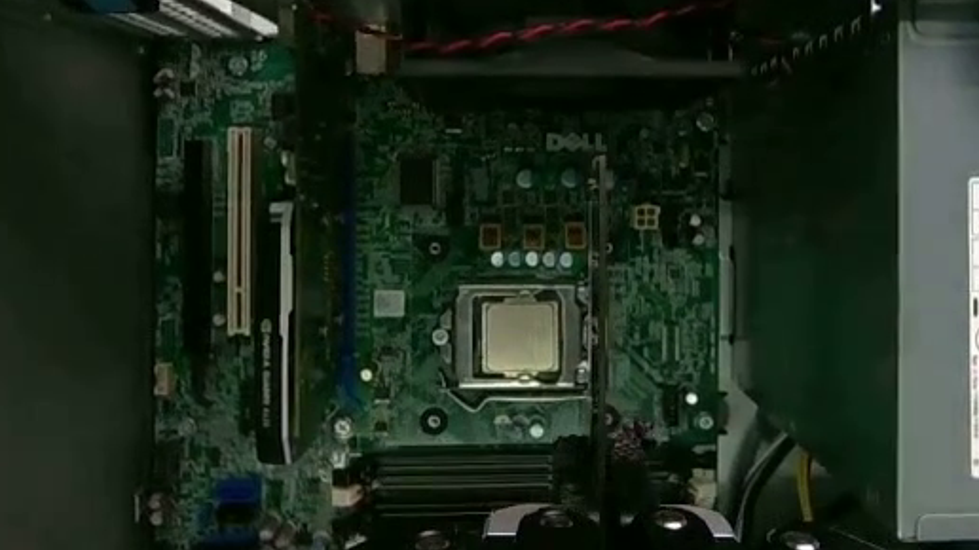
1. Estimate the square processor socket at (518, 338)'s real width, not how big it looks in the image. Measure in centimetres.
approx. 5.4 cm
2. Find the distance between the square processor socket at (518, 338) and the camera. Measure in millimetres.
approx. 323 mm
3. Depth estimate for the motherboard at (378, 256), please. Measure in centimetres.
approx. 32.6 cm
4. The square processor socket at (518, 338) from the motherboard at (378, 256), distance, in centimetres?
approx. 7.0 cm
